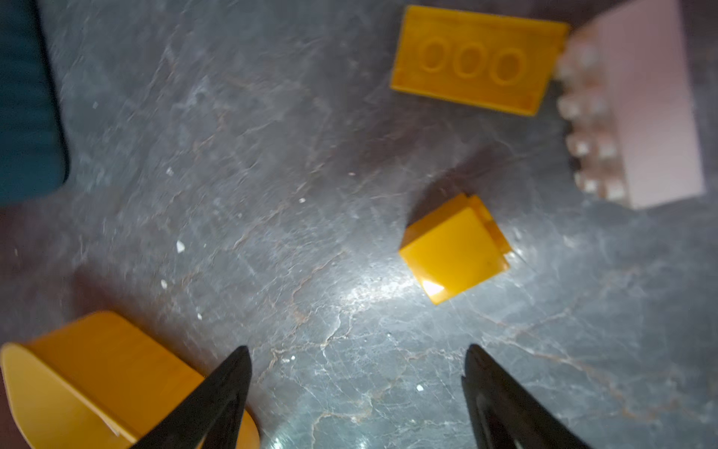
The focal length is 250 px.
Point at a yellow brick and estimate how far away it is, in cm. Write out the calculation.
Position in the image: (472, 58)
Edges: (399, 41), (552, 71)
Apparent span = √((552 − 399)² + (71 − 41)²) = 156 px
Real span ≈ 6.4 cm
Depth = focal length × real span / apparent span = 250 × 6.4 / 156 = 10.3 cm
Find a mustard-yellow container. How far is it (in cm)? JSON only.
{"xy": [95, 382], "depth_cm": 20.5}
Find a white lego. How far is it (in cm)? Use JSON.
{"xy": [622, 70], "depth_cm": 8.3}
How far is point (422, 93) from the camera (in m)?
0.118
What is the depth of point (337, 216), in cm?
16.1
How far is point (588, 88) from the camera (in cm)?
9.3
